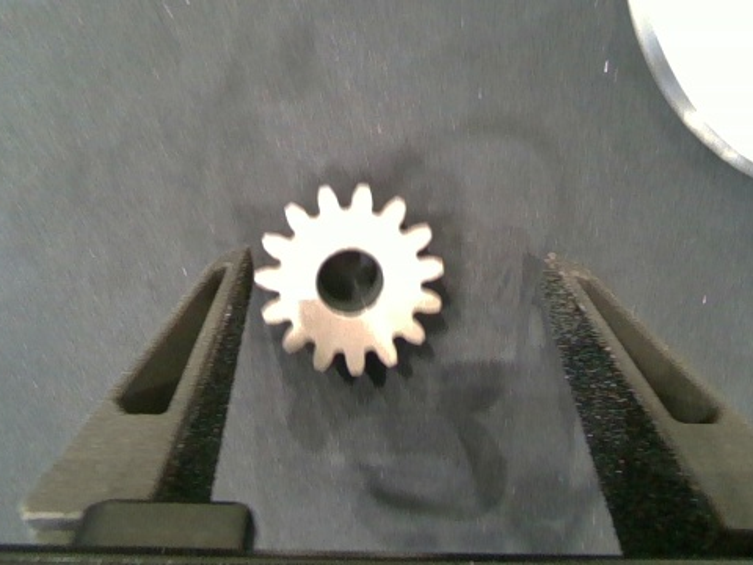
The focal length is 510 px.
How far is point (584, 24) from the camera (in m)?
0.132
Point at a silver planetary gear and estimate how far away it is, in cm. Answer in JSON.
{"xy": [349, 277], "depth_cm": 13.1}
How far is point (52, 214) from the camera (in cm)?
13.2
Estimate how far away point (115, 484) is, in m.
0.065
